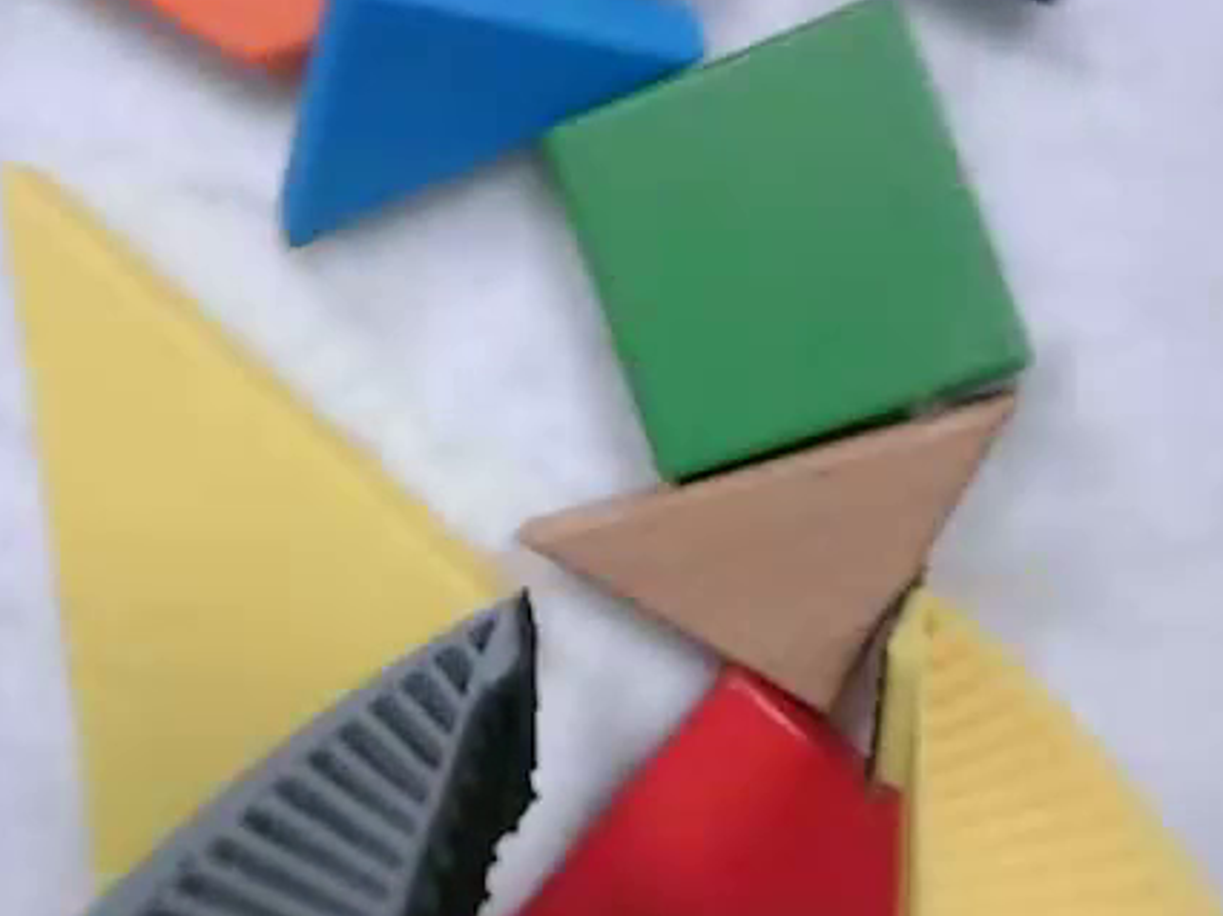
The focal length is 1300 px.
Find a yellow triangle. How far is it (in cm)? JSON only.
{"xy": [196, 526], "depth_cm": 13.8}
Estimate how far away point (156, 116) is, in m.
0.139
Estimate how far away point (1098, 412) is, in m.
0.127
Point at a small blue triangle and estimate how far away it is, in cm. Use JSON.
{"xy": [443, 84], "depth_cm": 12.4}
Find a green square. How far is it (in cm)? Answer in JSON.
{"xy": [785, 228], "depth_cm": 12.2}
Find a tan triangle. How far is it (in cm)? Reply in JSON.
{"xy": [767, 555], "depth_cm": 12.3}
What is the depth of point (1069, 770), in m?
0.107
